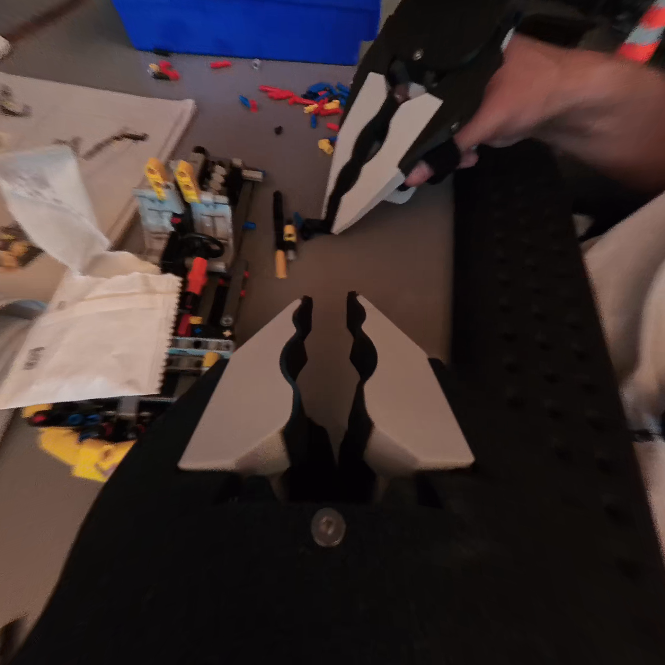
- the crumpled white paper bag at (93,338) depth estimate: 13.0 cm
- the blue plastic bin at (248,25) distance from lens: 31.5 cm
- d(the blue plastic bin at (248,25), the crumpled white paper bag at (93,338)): 39.5 cm
